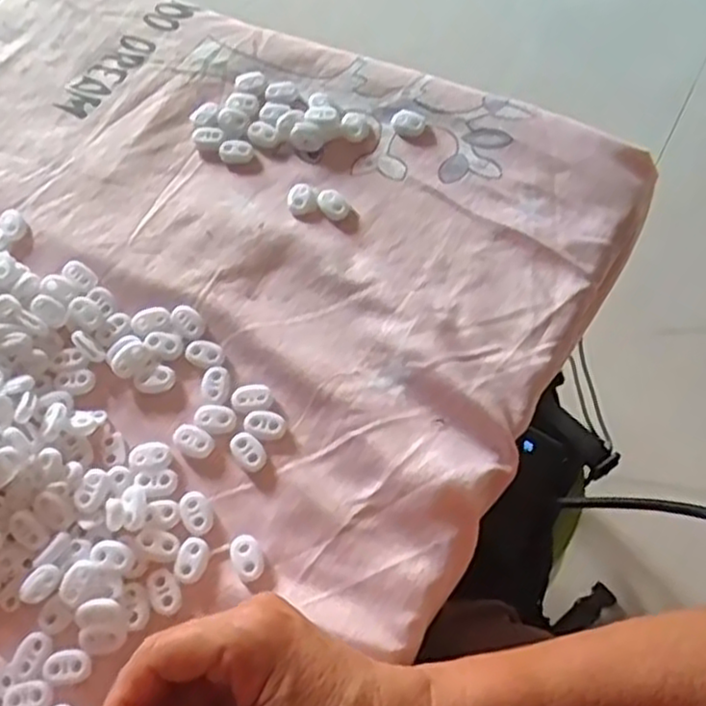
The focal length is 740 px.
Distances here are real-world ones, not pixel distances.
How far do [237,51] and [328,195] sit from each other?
142 mm

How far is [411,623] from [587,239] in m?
0.240

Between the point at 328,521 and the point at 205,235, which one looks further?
the point at 205,235

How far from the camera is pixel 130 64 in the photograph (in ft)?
1.693

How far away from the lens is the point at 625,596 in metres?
0.808

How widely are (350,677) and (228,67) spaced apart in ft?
1.312

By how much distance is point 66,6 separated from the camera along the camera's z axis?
53.9cm

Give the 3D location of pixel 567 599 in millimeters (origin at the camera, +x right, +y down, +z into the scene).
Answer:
(239, 274, 822)

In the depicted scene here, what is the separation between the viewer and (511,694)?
302 millimetres

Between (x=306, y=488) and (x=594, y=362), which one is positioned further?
(x=594, y=362)

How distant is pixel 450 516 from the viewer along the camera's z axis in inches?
14.72

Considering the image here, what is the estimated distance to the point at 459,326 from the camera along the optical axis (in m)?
0.417

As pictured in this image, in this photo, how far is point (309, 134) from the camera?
1.559 feet

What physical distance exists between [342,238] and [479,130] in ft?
0.382

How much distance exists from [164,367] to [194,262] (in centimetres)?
7.1

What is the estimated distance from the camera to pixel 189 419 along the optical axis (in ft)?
1.324

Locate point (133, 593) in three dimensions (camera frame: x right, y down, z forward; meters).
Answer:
(-0.107, 0.117, 0.360)

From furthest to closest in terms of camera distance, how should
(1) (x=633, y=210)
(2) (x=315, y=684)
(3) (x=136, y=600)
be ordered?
(1) (x=633, y=210) → (3) (x=136, y=600) → (2) (x=315, y=684)

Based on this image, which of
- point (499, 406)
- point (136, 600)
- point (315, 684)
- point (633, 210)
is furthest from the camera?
point (633, 210)

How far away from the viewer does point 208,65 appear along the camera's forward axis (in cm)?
51.0

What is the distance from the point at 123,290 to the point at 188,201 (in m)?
0.072

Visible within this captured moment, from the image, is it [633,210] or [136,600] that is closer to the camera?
[136,600]

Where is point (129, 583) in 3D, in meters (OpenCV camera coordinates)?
(-0.110, 0.113, 0.363)
